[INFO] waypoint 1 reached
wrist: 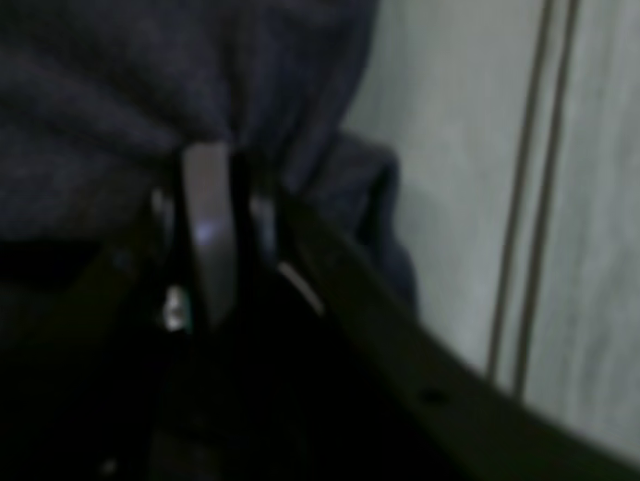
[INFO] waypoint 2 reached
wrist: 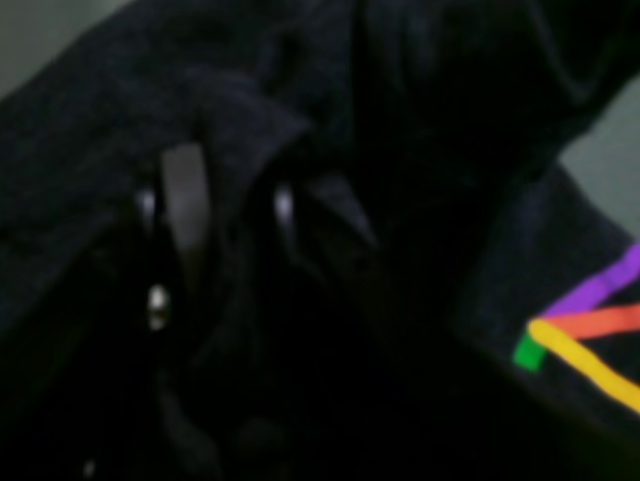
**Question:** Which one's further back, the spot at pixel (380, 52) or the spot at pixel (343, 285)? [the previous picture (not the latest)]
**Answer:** I'd go with the spot at pixel (380, 52).

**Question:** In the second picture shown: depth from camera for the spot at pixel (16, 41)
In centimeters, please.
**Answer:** About 17.6 centimeters from the camera.

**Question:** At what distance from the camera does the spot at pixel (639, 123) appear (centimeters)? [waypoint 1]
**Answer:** It's about 14.4 centimeters away.

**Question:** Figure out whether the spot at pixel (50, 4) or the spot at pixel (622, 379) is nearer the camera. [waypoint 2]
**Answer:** The spot at pixel (622, 379), it seems.

